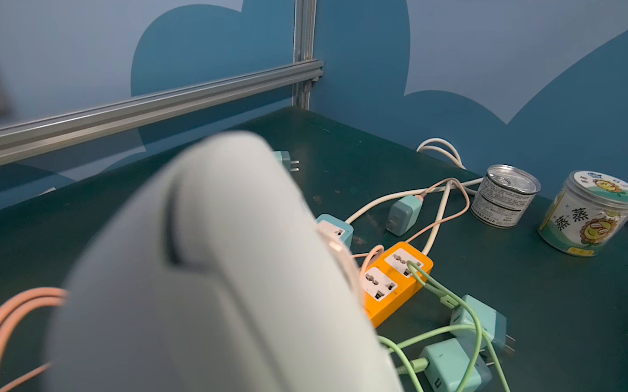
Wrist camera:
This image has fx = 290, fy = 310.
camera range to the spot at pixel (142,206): 5.4 cm
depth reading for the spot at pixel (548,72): 50.2 cm
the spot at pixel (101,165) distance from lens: 45.4 cm
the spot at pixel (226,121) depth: 60.6 cm
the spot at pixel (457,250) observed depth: 38.3 cm
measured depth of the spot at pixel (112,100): 45.7 cm
